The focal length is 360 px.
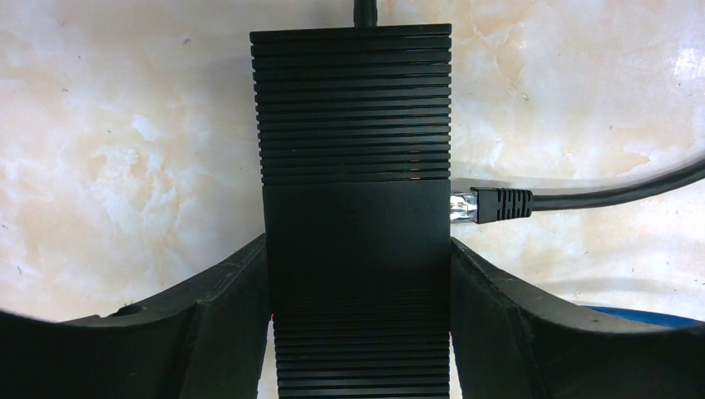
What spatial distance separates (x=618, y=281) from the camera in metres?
0.155

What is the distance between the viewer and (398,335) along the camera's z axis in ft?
0.423

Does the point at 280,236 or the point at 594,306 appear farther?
the point at 594,306

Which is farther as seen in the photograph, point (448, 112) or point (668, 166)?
point (668, 166)

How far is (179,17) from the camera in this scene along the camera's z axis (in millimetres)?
140

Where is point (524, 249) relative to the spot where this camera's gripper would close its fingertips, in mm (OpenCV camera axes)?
(71, 2, 4)

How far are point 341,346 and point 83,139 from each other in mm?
135

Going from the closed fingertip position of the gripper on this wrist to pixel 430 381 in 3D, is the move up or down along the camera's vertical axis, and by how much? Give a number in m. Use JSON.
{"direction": "down", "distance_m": 0.047}

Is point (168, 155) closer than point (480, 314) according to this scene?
No

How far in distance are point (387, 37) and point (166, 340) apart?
10.2cm

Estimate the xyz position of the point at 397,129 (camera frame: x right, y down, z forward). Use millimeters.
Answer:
(13, -23, 118)

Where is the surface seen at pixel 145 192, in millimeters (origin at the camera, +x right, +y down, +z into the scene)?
(-90, -3, 151)

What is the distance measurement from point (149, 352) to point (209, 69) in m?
0.117

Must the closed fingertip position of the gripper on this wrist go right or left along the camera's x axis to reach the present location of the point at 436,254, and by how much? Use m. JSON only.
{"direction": "right", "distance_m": 0.027}

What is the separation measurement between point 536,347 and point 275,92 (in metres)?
0.101

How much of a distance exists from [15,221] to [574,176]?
0.782 feet

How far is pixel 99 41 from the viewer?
0.141 metres

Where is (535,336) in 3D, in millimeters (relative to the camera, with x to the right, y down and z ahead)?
(35, 27, 71)

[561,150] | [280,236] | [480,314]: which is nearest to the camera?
[480,314]

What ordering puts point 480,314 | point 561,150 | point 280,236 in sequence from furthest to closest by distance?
point 561,150 > point 280,236 > point 480,314

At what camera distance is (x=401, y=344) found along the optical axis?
5.10 inches

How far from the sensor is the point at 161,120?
14.6cm

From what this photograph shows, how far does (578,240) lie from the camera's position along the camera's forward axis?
152 millimetres

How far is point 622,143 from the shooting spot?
0.146 metres

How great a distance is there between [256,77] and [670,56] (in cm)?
15.9

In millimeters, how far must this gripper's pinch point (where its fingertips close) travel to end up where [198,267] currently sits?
71

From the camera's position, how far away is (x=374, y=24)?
0.128 m
